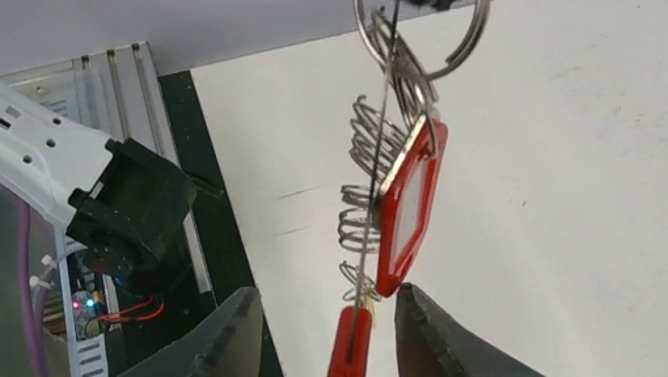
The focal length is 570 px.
Q1. From this vantage point, how far off is the spot at <552, 151>?
A) 0.981 metres B) 1.621 metres C) 0.593 metres
A1. C)

Q2. Looking at this photo, what's the depth of the spot at <614, 337>?
A) 0.475 metres B) 0.241 metres
A2. A)

Q3. depth from camera for the spot at <618, 125>
A) 0.180 metres B) 0.410 metres C) 0.617 metres D) 0.272 metres
A3. C)

Q4. the depth at the spot at <291, 111>?
A) 0.622 metres B) 0.966 metres
A4. A)

Q5. Estimate depth: the spot at <599, 189>.
A) 0.922 metres B) 0.566 metres
A5. B)

Q6. Say the depth of the spot at <494, 181>.
A) 0.118 metres B) 0.569 metres C) 1.249 metres D) 0.260 metres
A6. B)

Q7. i need the depth for the spot at <349, 88>
A) 0.420 metres B) 0.644 metres C) 0.274 metres
A7. B)

